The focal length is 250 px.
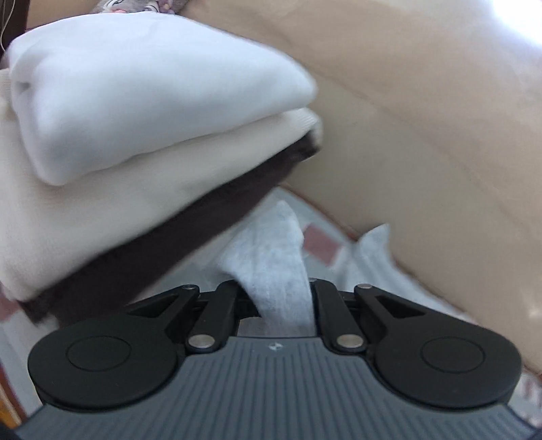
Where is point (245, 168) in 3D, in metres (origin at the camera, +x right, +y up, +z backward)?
(-0.024, 0.043, -0.197)

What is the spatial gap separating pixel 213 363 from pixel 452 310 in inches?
21.27

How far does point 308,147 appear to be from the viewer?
27.8 cm

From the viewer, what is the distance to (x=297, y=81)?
18.4cm

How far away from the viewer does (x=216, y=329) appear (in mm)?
69

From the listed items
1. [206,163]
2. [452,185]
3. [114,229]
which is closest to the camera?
[114,229]

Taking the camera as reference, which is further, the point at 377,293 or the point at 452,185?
the point at 452,185

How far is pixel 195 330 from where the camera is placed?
68 millimetres

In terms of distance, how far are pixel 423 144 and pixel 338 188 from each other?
0.170 meters

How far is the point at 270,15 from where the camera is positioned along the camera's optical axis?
33.9 cm

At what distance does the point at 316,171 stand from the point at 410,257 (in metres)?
0.236

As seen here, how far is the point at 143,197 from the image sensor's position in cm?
12.4

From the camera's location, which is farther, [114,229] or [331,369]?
[114,229]

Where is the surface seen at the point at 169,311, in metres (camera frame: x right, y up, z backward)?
(-0.035, -0.030, -0.075)

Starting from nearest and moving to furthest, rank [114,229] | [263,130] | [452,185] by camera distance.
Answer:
[114,229] → [263,130] → [452,185]

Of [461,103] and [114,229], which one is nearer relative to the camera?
[114,229]

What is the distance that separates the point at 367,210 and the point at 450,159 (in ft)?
0.573

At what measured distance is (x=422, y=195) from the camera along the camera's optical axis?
0.361m

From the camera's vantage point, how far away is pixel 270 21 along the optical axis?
1.136 feet

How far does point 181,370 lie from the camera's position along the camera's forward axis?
5.1 centimetres

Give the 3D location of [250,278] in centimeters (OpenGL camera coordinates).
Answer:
(-1.1, -2.4, -10.4)

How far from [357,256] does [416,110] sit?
26.4cm

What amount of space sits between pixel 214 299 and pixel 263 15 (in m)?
0.483
